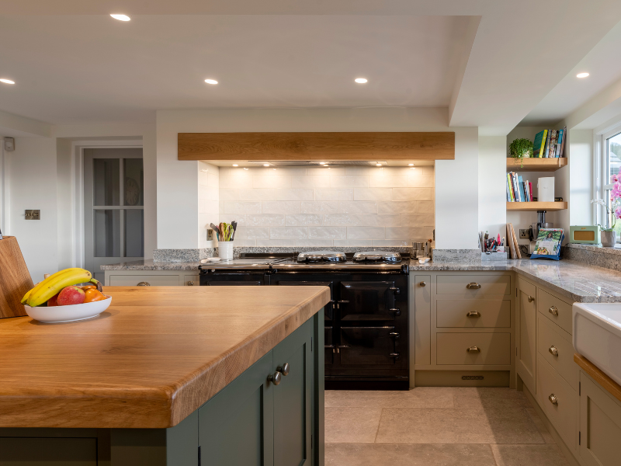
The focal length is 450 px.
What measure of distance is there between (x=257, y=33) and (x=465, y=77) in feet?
3.63

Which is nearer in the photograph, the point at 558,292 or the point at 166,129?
the point at 558,292

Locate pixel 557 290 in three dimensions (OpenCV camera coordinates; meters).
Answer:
(1.20, 0.28, 2.16)

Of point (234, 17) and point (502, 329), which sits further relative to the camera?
point (502, 329)

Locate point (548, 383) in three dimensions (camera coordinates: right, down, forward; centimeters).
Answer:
(127, 80, 238)

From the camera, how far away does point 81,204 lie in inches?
173

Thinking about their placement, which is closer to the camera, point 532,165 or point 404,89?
point 404,89

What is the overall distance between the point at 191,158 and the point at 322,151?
3.39ft

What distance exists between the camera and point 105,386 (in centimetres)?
66

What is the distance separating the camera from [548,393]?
7.83 ft

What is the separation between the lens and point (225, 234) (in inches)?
150

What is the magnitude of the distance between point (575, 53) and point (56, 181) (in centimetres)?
421

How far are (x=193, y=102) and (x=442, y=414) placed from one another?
2759 mm

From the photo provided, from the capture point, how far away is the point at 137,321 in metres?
1.16

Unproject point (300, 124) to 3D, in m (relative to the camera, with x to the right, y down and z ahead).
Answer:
(-0.08, -0.85, 3.49)

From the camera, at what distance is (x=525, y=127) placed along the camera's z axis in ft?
13.6

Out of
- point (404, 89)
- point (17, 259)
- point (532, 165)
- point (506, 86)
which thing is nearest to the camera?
point (17, 259)

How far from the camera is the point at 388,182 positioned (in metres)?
3.84

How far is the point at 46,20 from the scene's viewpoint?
2.09 meters

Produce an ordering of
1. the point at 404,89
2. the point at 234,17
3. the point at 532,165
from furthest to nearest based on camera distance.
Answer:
1. the point at 532,165
2. the point at 404,89
3. the point at 234,17

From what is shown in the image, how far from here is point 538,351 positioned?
2.59m

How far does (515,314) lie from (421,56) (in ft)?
6.10

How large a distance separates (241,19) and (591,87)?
8.31ft
